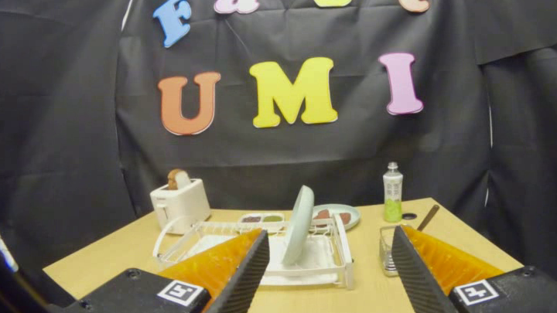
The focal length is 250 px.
Query: Is it the case that the surface at (461, 153) lies farther from the camera than the surface at (124, 79)?
A: Yes
B: No
Result: B
Query: Is it the case that the surface at (148, 132) lies farther from the camera than the surface at (426, 75)?
A: No
B: Yes
Result: B
Query: What's the length of the vector from the surface at (386, 141) to the surface at (124, 79)?
A: 92.3cm
B: 131.0cm
C: 264.0cm
D: 185.9cm
Result: B
Query: How far is the surface at (461, 153) located from the surface at (468, 221)?
A: 39.6cm
B: 73.0cm
Result: A
Query: Find the distance between the surface at (426, 75) and the surface at (357, 155).
A: 50.4cm
B: 110.0cm
C: 23.1cm
Result: A
Query: Does the gap between the lens and the surface at (468, 221) exceed 200cm?
A: Yes
B: No
Result: B
